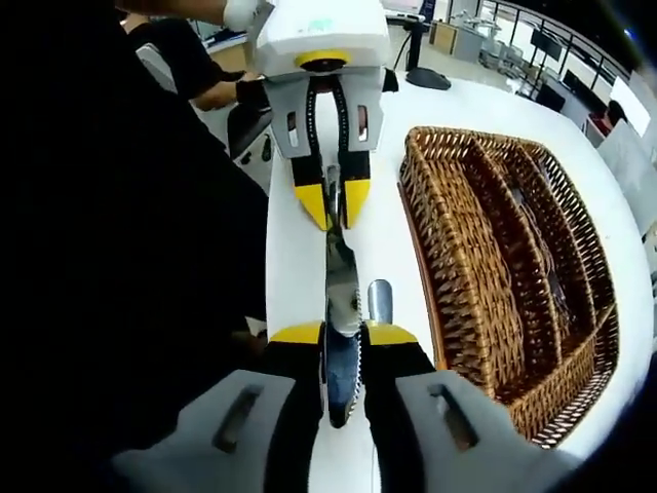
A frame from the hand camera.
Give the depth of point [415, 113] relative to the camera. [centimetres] 29.5 centimetres
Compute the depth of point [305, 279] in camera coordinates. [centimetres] 16.8 centimetres
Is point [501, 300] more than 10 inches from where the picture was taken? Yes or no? no
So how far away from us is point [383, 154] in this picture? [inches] 9.5 inches
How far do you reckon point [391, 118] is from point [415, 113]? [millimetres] 50 millimetres
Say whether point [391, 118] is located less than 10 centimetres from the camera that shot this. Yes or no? no
